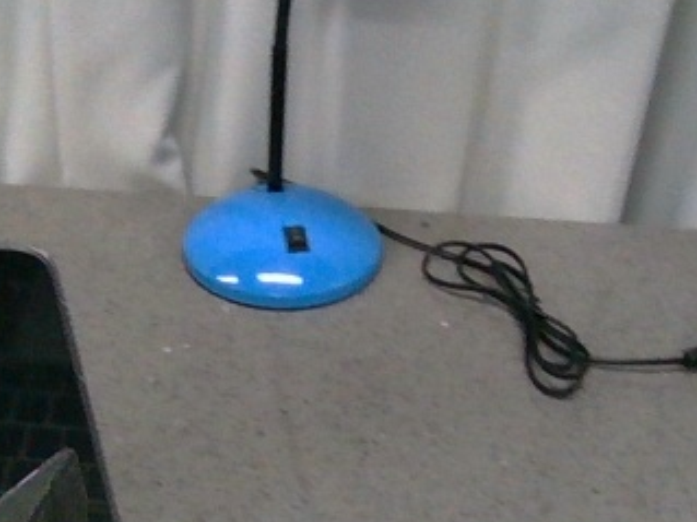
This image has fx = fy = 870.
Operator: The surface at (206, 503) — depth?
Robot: The camera is 16.7 inches from the surface at (206, 503).
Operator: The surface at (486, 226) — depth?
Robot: The camera is 26.2 inches from the surface at (486, 226).
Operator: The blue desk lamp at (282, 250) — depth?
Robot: The camera is 22.5 inches from the blue desk lamp at (282, 250).
